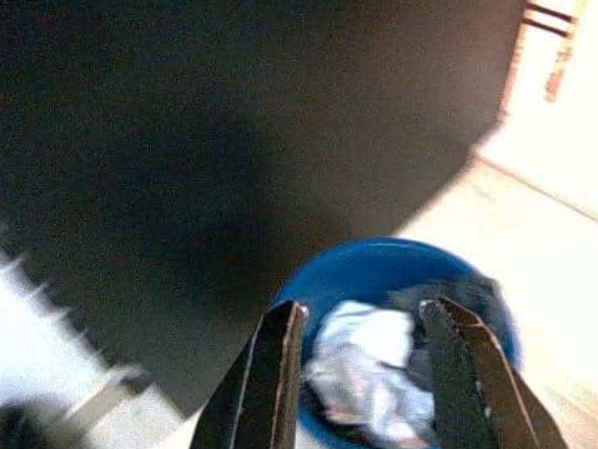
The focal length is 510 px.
Distance of the spot at column 587, row 354 from the lens?
1: 240.1 centimetres 2: 143.7 centimetres 3: 401.1 centimetres 4: 86.0 centimetres
=> 4
Seen from the camera, which is farther off, the spot at column 497, row 76 or the spot at column 59, row 358?
1: the spot at column 497, row 76 2: the spot at column 59, row 358
=> 1
Which is nearer to the camera, would you say: the spot at column 24, row 232 or the spot at column 284, row 364?
1: the spot at column 24, row 232 2: the spot at column 284, row 364
=> 2
The spot at column 381, row 320 is how far from the camera?
1: 71.1 centimetres 2: 39.4 centimetres
=> 1
